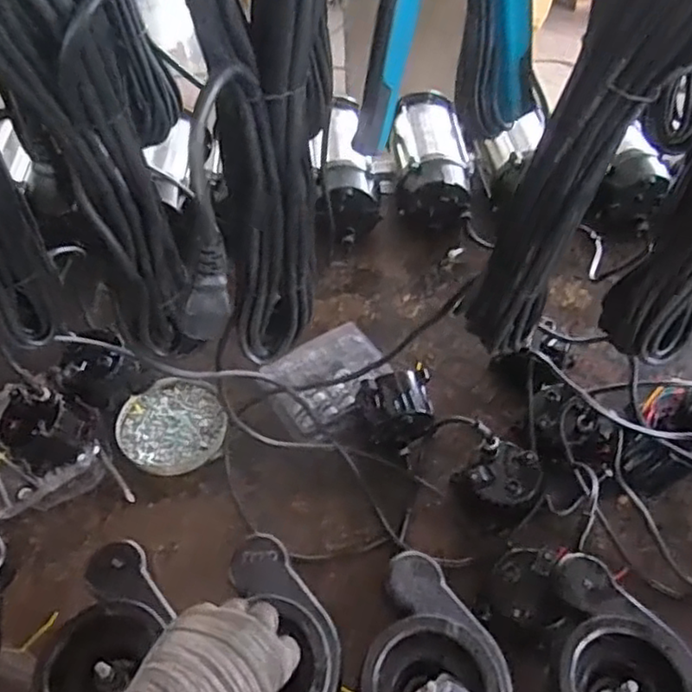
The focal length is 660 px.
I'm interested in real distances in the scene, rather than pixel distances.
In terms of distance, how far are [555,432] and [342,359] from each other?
1.021ft

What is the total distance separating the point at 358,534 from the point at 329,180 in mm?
560

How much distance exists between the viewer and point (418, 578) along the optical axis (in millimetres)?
581

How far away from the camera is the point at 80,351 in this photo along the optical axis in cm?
89.0

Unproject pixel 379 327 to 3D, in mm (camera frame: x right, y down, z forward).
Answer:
(51, -29, 1018)

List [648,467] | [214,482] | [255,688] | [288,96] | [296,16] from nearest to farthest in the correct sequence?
[296,16]
[288,96]
[255,688]
[648,467]
[214,482]

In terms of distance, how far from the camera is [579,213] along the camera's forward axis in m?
0.422

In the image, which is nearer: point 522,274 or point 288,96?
point 288,96

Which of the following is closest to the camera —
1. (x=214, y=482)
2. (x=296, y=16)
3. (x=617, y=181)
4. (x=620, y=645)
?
(x=296, y=16)

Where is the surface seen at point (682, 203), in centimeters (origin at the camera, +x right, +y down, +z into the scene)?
(23.1, -9.8, 45.4)

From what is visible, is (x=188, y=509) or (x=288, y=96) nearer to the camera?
(x=288, y=96)

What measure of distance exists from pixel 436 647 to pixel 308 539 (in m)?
0.273

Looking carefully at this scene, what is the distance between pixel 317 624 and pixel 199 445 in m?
0.377

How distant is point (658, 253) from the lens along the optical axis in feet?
1.579

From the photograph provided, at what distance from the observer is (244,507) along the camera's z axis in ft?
2.669

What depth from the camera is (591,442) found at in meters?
0.803

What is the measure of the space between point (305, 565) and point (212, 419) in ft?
0.775

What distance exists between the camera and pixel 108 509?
82.5cm

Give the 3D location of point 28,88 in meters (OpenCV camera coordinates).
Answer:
(-0.155, -0.125, 0.322)

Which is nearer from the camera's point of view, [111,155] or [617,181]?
[111,155]

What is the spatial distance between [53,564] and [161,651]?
0.409 meters

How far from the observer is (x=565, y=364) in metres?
0.938

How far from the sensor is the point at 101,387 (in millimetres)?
862
